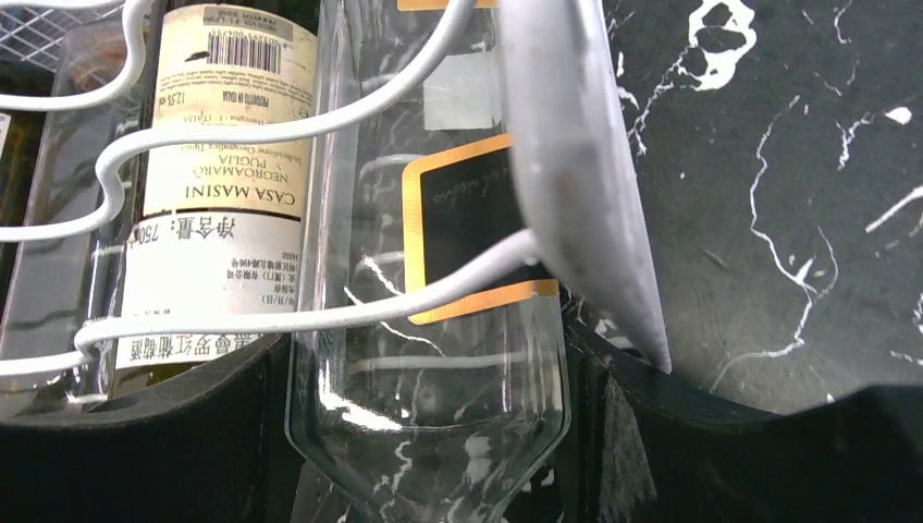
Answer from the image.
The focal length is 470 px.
The wine bottle @ (x=27, y=81) has a depth from the camera of 0.262 metres.
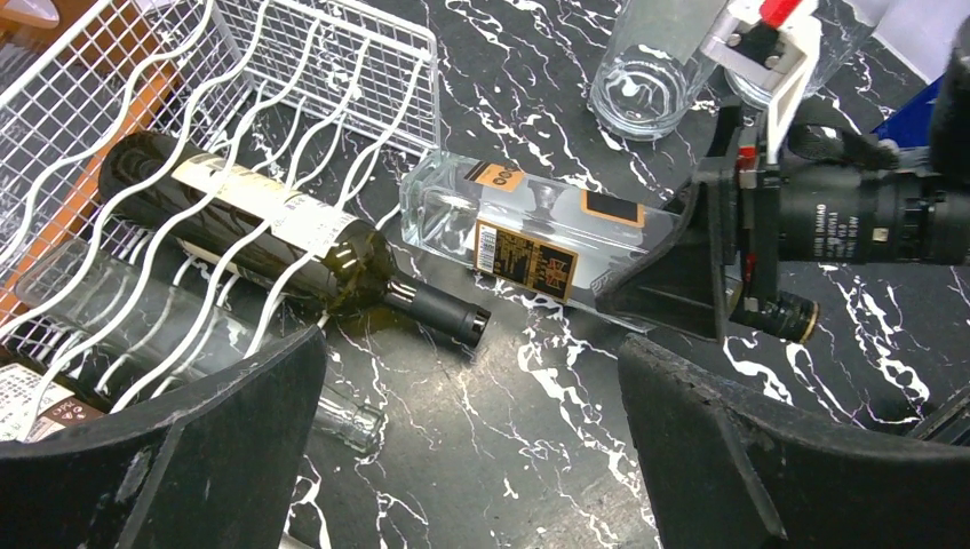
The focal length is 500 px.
The labelled dark bottle @ (x=351, y=277) has a depth from the camera of 0.343 metres.
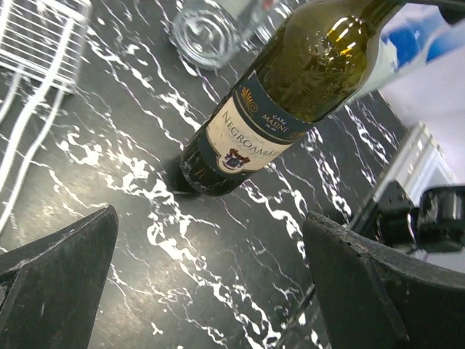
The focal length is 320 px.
The bottle @ (x=311, y=68) has a depth from the camera of 0.205 metres.
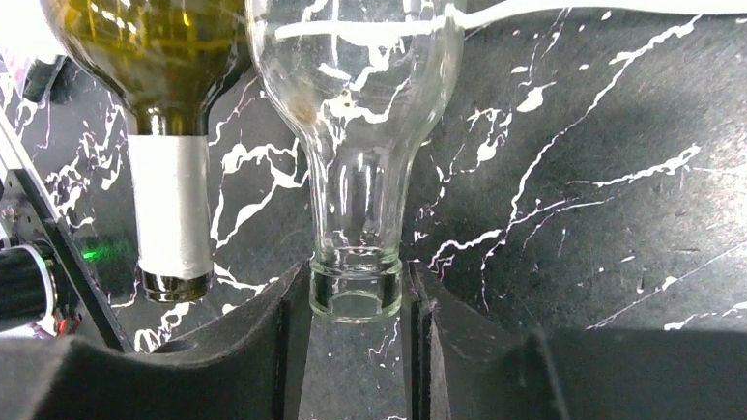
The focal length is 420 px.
The labelled dark bottle has a depth from the camera of 0.138 metres.
